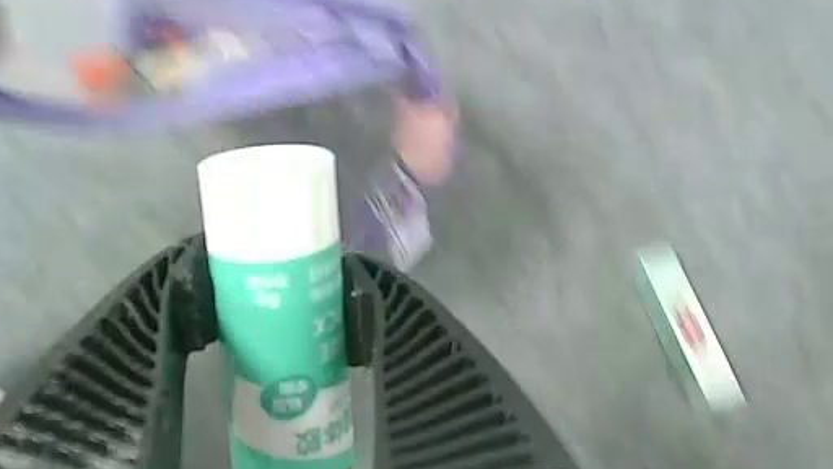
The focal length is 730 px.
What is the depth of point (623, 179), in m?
0.356
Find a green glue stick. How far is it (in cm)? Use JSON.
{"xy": [267, 196], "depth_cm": 11.4}
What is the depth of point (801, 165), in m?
0.358
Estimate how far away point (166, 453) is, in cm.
9.1
